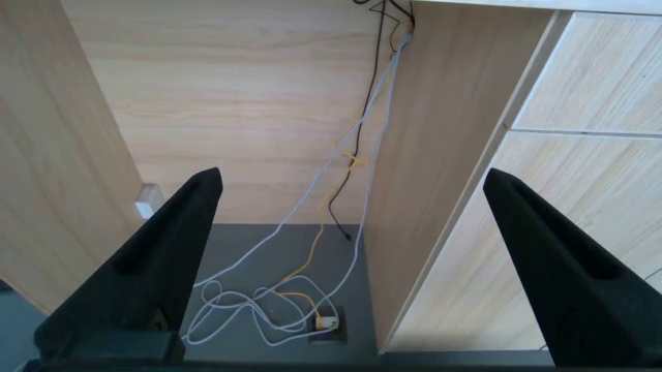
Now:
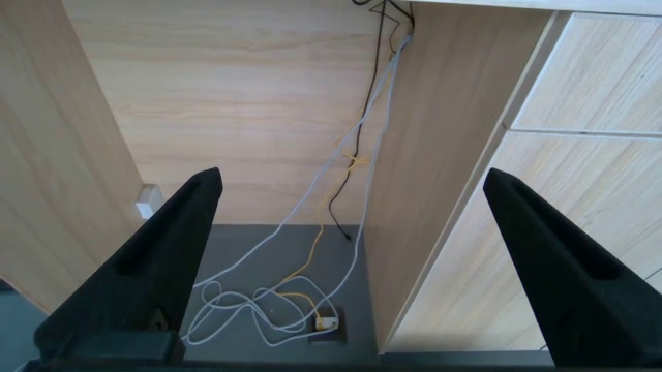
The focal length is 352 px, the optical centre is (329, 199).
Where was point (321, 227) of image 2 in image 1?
[321, 227]
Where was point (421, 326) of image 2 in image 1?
[421, 325]
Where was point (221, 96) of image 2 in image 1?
[221, 95]
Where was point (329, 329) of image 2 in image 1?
[329, 328]
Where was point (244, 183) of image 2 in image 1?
[244, 182]
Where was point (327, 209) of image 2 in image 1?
[327, 208]
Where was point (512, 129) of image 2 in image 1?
[513, 129]
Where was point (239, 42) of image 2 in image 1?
[239, 42]
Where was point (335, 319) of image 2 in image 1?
[335, 319]
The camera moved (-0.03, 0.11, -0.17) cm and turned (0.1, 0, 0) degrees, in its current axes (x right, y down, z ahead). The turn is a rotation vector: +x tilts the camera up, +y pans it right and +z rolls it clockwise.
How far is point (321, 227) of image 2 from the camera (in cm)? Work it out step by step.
In image 1: (321, 227)
Lens distortion: small
Without the rotation = (321, 227) rotated by (-0.1, 0, 0) degrees = (321, 228)
Shift in y = 228 - 227 = 1 px, too small to triangulate
Depth ≈ 118.5 cm
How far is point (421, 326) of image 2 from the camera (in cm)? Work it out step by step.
In image 1: (421, 325)
Lens distortion: small
Without the rotation = (421, 325) rotated by (-0.1, 0, 0) degrees = (421, 326)
Shift in x = 421 - 421 = 0 px, too small to triangulate
Depth ≈ 75.9 cm
